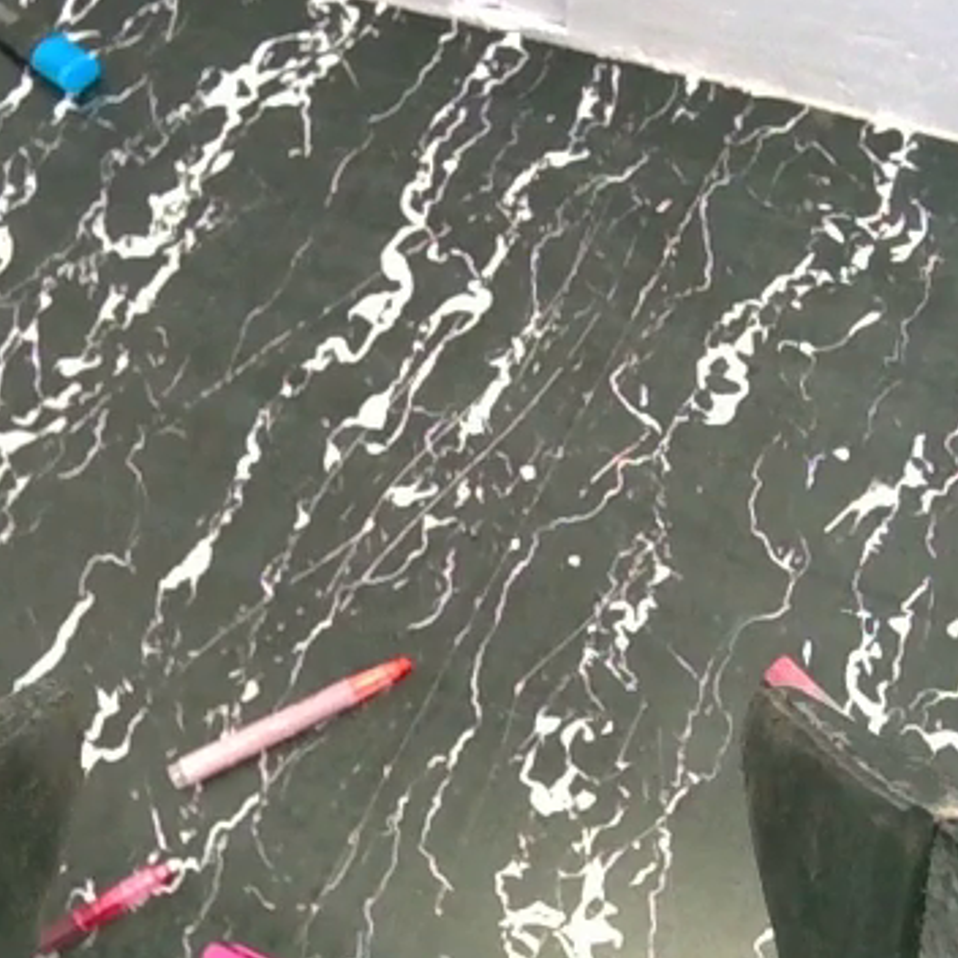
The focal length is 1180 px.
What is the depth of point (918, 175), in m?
0.576
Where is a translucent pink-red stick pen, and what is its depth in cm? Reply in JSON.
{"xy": [251, 738], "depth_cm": 47.6}
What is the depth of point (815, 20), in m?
0.574
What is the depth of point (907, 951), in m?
0.095
